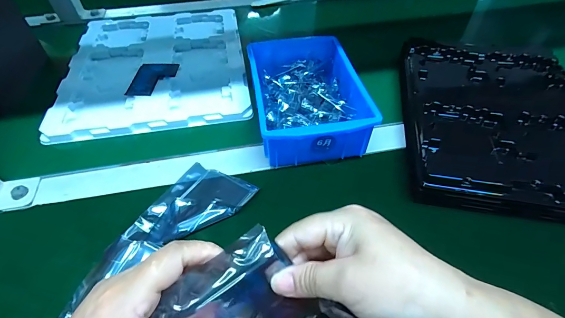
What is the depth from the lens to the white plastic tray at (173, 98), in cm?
51.8
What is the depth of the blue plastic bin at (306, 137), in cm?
42.1
